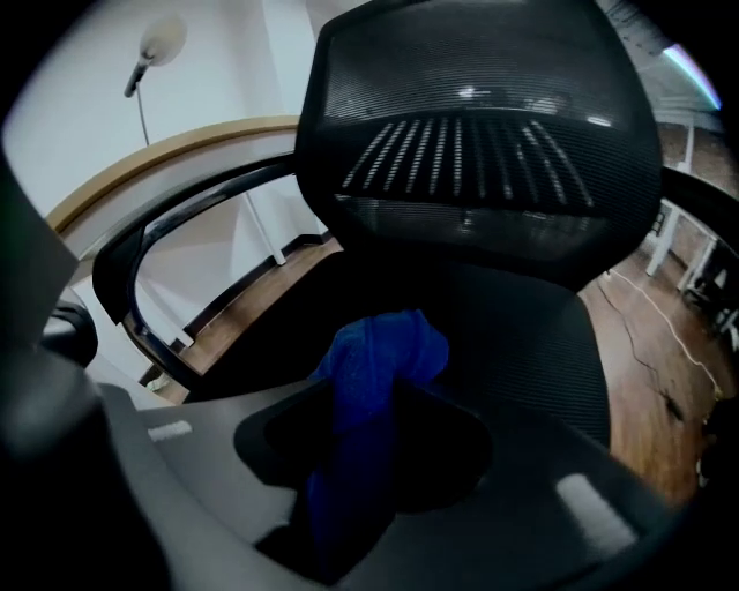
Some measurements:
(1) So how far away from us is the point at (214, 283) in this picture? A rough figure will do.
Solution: about 39 inches
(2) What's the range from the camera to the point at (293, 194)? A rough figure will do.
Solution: about 49 inches
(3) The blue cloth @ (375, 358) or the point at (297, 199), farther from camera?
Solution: the point at (297, 199)
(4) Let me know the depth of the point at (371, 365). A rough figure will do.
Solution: about 4 inches
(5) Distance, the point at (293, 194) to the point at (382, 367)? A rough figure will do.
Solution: about 61 inches
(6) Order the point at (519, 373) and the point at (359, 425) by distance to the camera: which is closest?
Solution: the point at (359, 425)
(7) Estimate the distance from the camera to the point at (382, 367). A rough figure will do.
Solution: about 4 inches
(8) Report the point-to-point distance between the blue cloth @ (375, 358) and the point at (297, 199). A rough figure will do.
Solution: about 61 inches
